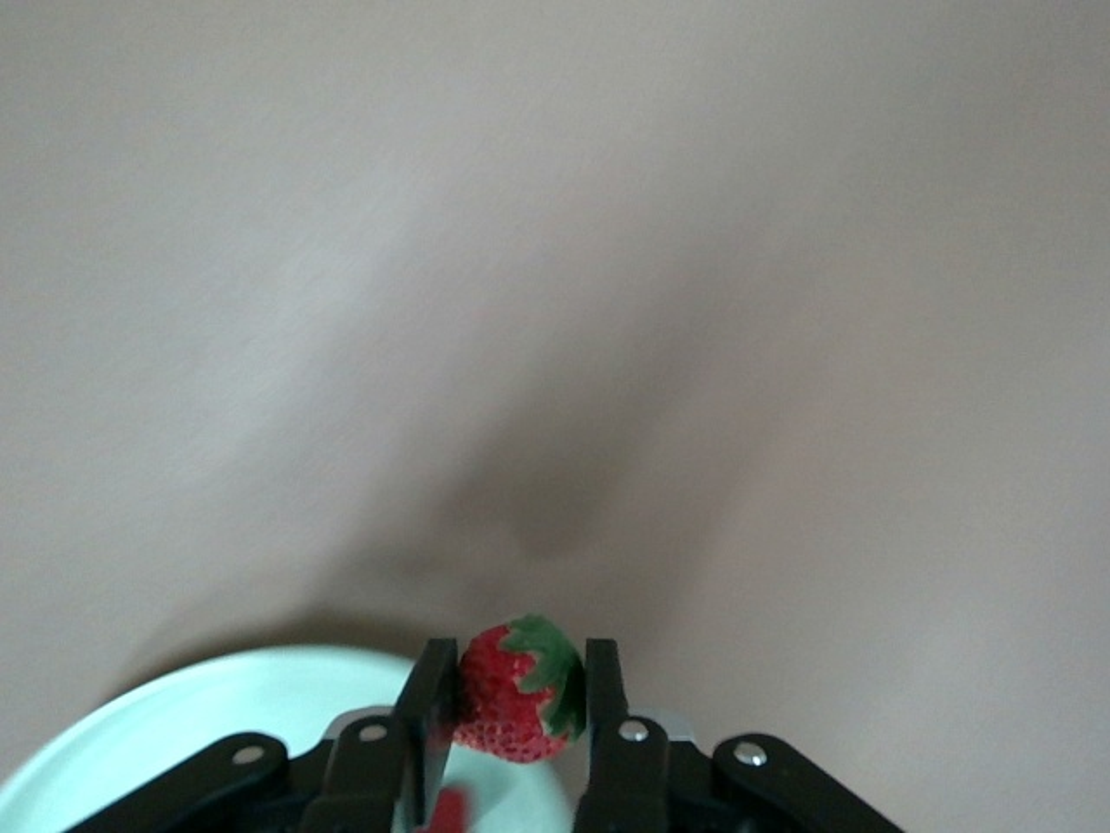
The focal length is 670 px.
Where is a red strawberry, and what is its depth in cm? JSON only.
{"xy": [522, 707], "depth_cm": 14.9}
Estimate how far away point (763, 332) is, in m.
0.26
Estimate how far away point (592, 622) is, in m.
0.26
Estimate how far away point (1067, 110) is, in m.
0.28
